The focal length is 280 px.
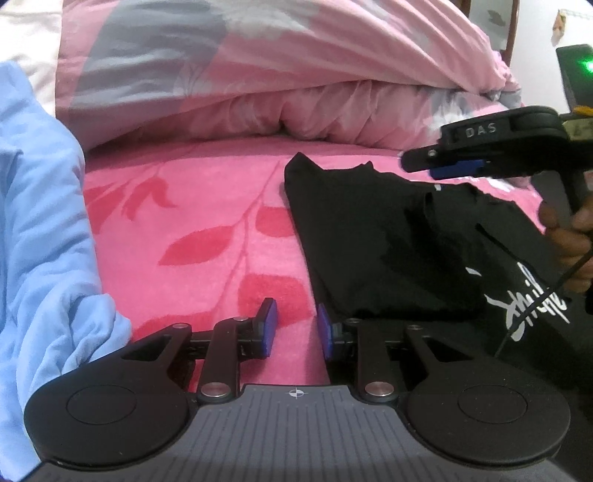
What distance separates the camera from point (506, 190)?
505 mm

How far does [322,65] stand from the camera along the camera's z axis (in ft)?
0.985

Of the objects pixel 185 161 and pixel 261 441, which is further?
pixel 185 161

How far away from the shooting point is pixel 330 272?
7.20 inches

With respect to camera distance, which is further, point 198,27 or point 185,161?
point 185,161

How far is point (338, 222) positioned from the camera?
0.230 metres

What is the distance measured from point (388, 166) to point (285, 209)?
22.2 centimetres

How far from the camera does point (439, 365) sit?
0.216 ft

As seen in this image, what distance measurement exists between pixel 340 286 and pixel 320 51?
0.917 ft

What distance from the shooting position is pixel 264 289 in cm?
17.0

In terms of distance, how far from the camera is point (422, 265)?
8.03 inches

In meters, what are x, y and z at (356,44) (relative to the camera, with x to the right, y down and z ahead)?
(0.073, -0.252, 0.281)

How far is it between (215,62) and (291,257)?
0.225 m

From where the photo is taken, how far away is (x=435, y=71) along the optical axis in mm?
365

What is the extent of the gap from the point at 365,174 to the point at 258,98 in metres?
0.175

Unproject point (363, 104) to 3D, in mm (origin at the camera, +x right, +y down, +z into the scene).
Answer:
(102, -219, 394)

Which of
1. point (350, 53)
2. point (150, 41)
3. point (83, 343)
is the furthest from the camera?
point (350, 53)

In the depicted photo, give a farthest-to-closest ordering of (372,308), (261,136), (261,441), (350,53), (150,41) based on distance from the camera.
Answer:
(261,136)
(350,53)
(150,41)
(372,308)
(261,441)

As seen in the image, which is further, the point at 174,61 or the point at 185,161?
the point at 185,161

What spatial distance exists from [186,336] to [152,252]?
116mm

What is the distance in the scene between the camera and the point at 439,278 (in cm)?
19.4

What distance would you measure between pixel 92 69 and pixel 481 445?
360 millimetres

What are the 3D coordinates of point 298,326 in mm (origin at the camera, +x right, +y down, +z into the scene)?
(0, 47, 151)
